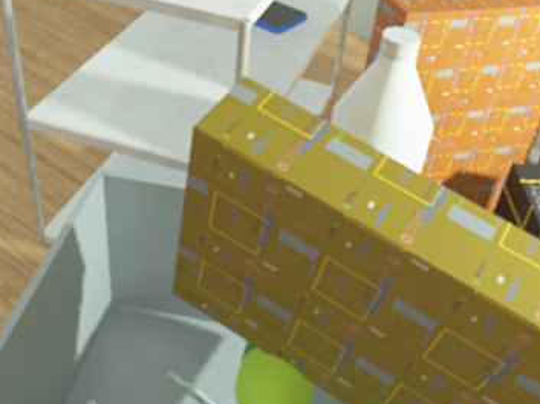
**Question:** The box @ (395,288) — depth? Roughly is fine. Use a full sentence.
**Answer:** The distance between the camera and the box @ (395,288) comes out to 410 mm.

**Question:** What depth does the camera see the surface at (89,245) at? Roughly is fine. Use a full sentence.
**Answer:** The range from the camera to the surface at (89,245) is 635 mm.

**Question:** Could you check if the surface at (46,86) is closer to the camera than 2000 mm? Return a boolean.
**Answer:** True

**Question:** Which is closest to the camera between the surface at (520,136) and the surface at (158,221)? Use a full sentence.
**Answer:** Between the surface at (520,136) and the surface at (158,221), the lens is nearest to the surface at (158,221).

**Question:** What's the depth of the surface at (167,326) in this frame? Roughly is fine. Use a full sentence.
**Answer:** From where the picture was taken, the surface at (167,326) is about 725 mm away.

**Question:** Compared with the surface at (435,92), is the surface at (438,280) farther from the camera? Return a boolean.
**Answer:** False

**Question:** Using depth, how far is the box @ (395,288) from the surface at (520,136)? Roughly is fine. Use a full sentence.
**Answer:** The 3D distance between the box @ (395,288) and the surface at (520,136) comes to 446 mm.

